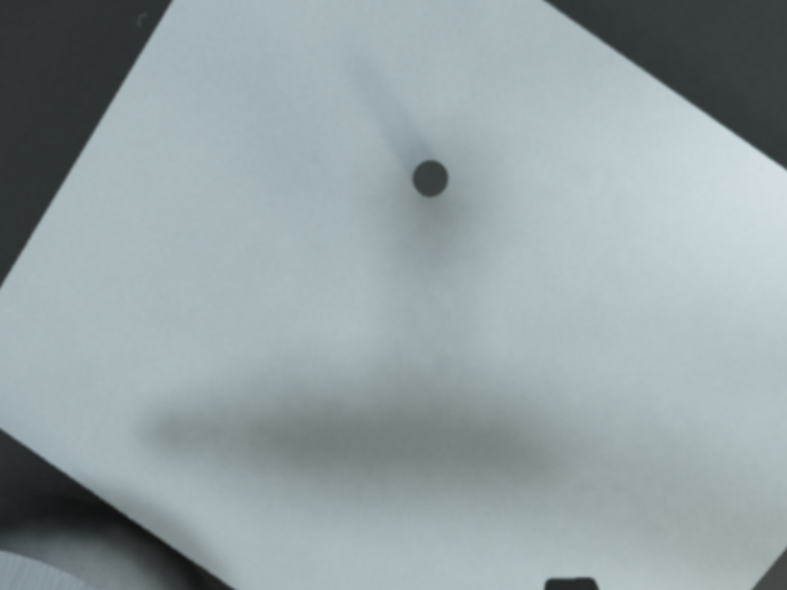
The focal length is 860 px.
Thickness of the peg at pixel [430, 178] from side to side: 0.6 centimeters
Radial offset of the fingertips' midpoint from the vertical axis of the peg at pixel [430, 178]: 7.0 centimeters
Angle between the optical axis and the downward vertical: 6 deg
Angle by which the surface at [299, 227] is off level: 0 deg
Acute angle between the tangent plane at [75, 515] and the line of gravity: 2 deg
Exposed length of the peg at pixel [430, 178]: 1.4 centimeters
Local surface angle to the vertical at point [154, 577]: 1 deg
